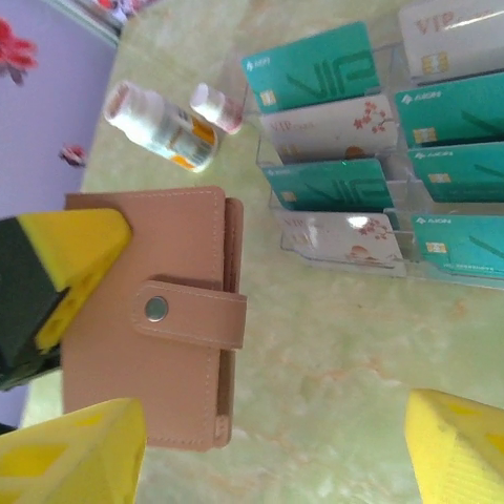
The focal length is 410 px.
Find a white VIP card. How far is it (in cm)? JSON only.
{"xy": [355, 128], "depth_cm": 22.8}
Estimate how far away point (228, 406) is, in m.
0.165
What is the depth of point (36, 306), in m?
0.157
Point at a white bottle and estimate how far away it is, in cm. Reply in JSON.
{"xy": [154, 123], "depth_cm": 37.1}
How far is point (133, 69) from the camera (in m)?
0.596
